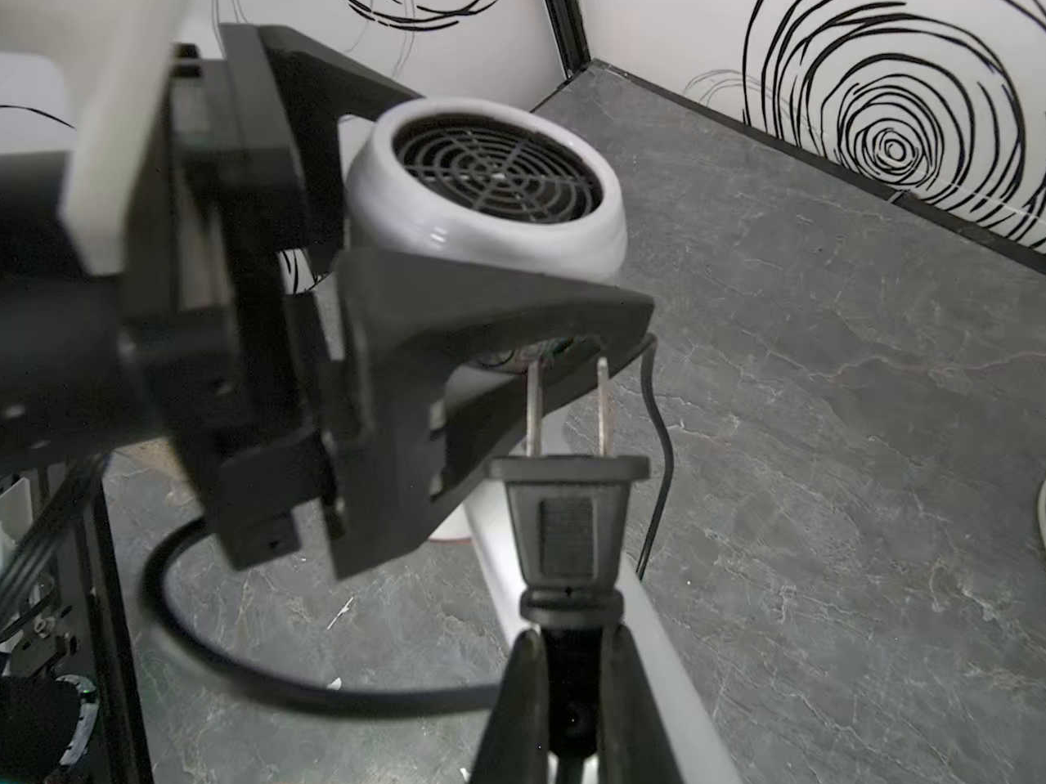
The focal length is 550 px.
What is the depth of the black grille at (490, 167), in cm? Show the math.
Real size ≈ 5.1 cm
Endpoints: (393, 143), (602, 195)
Size in the image = √((602 − 393)² + (195 − 143)²) = 215 px
Distance = focal length × real size ÷ size in the image = 550 × 5.1 ÷ 215 = 13.0 cm
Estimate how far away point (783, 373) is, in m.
0.423
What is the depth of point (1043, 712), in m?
0.287
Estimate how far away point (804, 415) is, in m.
0.402
